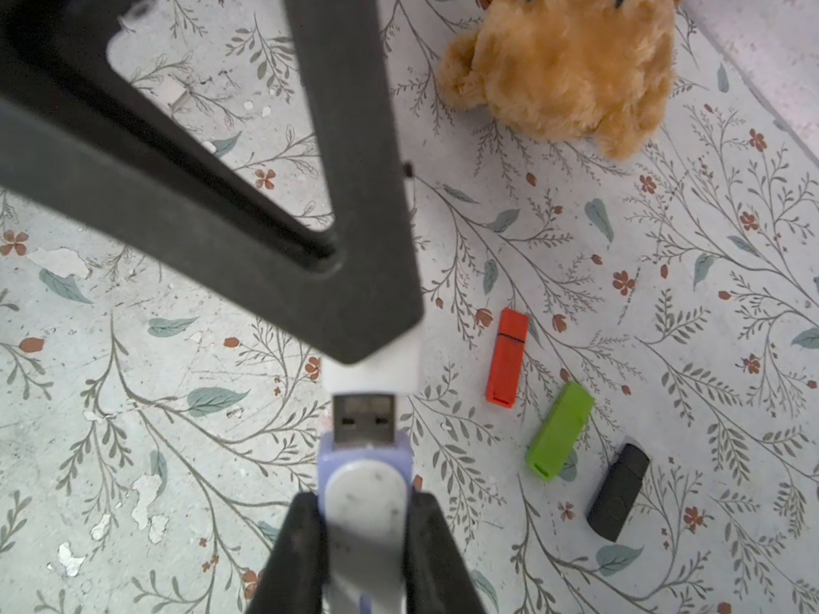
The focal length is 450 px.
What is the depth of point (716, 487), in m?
0.29
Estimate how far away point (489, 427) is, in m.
0.27
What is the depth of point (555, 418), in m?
0.27
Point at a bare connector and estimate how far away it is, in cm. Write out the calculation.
Position in the image: (363, 412)
Edge pixels: (333, 421), (395, 421)
Span in the image = 395 − 333 = 62 px
Physical span ≈ 1.2 cm
Distance = focal length × physical span ÷ span in the image = 450 × 1.2 ÷ 62 = 8.7 cm
